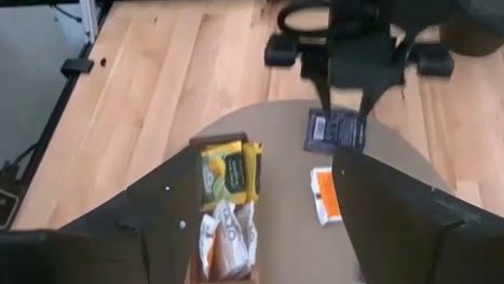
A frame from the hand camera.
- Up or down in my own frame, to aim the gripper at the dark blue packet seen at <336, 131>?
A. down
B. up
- A. down
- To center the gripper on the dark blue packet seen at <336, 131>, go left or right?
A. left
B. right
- B. right
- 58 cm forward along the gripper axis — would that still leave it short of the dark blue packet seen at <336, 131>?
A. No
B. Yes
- A. No
